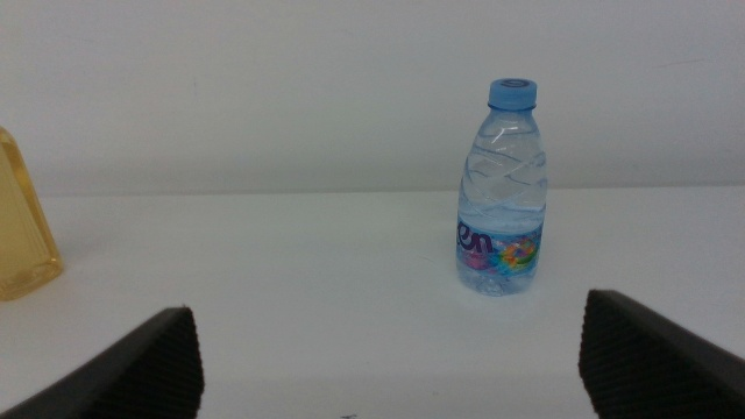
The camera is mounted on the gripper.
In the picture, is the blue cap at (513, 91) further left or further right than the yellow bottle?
right
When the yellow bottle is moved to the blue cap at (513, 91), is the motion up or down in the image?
up
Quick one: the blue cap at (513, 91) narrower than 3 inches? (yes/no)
Yes.
